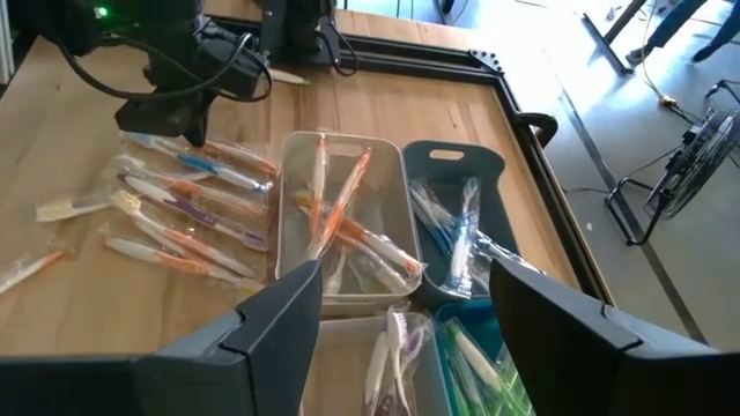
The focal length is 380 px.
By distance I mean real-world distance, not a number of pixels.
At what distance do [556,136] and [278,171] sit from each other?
79.14 inches

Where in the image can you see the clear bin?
[345,220]

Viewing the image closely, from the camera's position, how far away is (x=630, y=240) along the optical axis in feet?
5.711

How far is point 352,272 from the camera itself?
1.272 feet

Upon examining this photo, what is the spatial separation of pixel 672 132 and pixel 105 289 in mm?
3054

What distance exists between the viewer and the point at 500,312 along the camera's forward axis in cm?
9.9

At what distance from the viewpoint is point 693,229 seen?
1.916 metres

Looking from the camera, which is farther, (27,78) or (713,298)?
(713,298)

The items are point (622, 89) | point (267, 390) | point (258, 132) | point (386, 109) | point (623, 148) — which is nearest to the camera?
point (267, 390)

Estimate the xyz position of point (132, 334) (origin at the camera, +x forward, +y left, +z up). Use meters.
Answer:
(0.343, 0.227, -0.118)

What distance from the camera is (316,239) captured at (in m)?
0.387

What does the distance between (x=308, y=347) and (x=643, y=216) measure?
7.272 feet

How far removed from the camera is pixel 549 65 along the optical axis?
2.523 metres

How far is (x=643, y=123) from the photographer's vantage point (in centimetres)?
238.5

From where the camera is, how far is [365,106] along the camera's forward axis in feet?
1.955

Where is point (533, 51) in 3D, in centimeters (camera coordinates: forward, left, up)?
(256.9, -107.9, 107.8)

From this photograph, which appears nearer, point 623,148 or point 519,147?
point 519,147

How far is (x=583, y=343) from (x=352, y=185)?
0.374m
